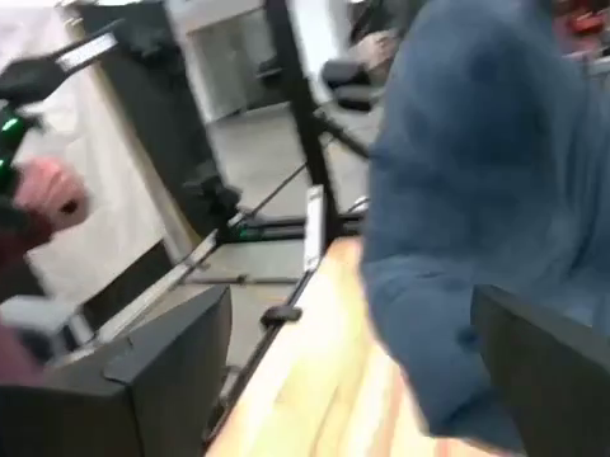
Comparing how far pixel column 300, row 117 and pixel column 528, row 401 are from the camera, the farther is pixel column 300, row 117.
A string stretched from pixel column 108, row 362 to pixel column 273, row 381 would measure 450 mm.
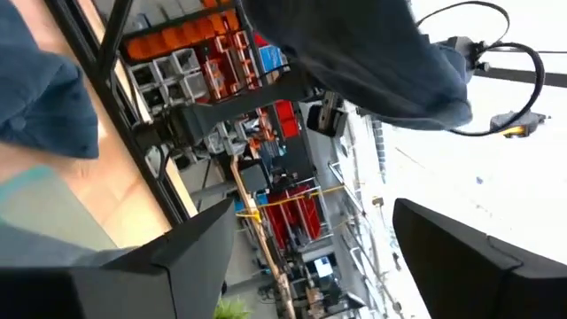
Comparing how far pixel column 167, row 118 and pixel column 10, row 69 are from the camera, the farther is pixel column 167, row 118.
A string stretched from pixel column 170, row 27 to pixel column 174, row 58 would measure 517 mm.
